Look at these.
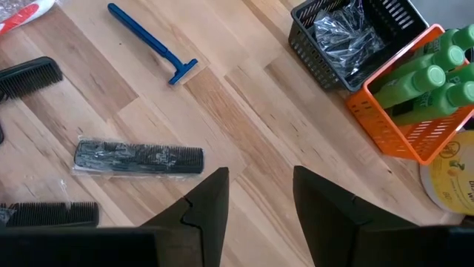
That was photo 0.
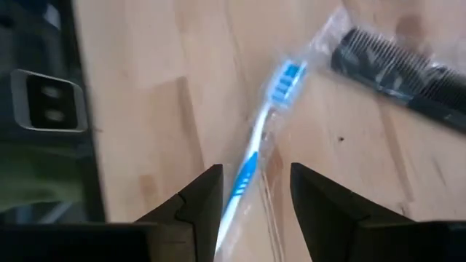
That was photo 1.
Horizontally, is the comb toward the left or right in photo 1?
right
